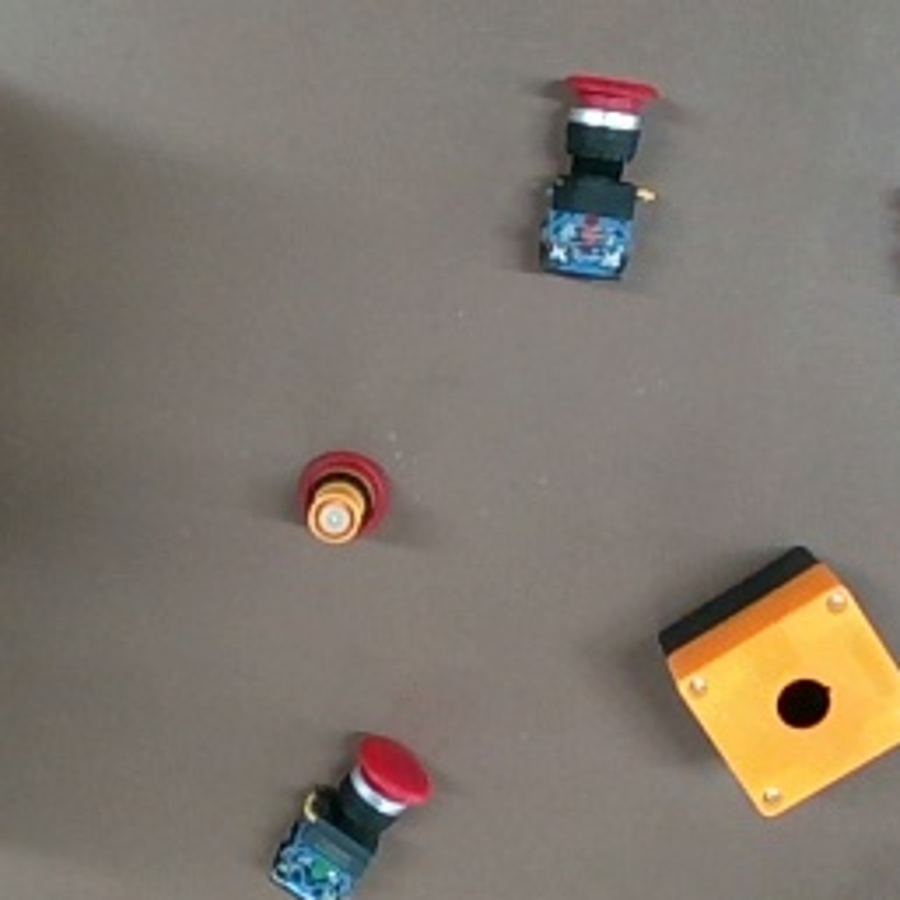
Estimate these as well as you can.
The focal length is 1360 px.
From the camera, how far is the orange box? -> Around 544 millimeters.
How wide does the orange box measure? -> Around 79 millimeters.
